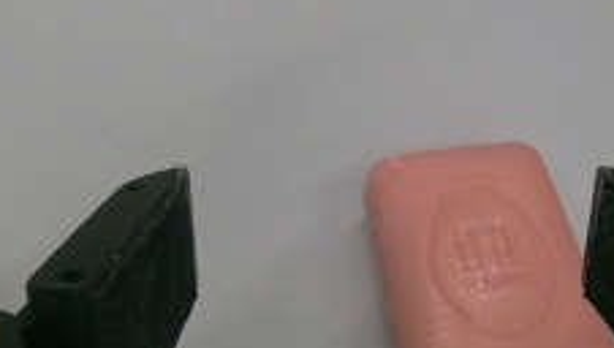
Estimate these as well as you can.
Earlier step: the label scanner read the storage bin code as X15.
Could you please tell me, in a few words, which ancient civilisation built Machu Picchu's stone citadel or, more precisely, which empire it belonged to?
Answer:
The Inca Empire
Find the distance between the soap bar located at column 493, row 286 and the camera.
Answer:
Approximately 14.5 centimetres
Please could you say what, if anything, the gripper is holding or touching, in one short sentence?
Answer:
It doesn't have a grip on anything, though its right finger is touching or very close to the pink soap.
The spot at column 370, row 218: less than 30 centimetres from camera? True or false?
Answer:
True
Is the spot at column 463, row 343 or is the spot at column 47, row 145 the farther one from the camera?
Answer:
The spot at column 47, row 145
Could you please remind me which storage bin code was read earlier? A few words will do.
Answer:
Bin code X15
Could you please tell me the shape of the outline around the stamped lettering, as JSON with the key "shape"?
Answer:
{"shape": "oval"}
How far off is the spot at column 408, row 210 from whoever took this picture?
Answer:
Approximately 15.9 centimetres
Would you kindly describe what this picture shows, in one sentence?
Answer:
A pink bar of soap with a stamped oval emblem lies on a plain pale grey surface, with a black gripper finger on either side of the view.
